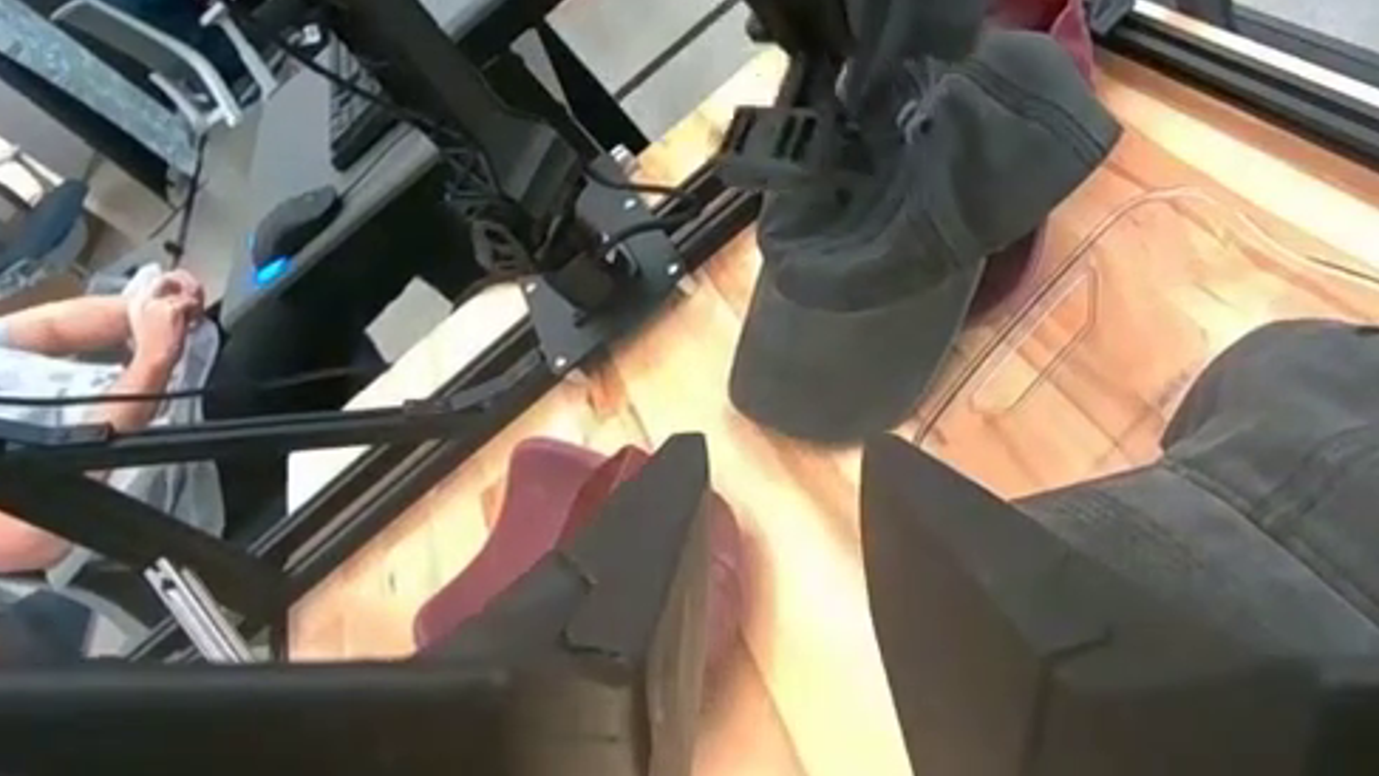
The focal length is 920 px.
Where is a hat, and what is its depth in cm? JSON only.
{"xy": [1003, 131], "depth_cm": 44.6}
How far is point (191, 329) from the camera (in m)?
1.466
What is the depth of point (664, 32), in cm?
279.7
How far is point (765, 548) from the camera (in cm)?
50.7
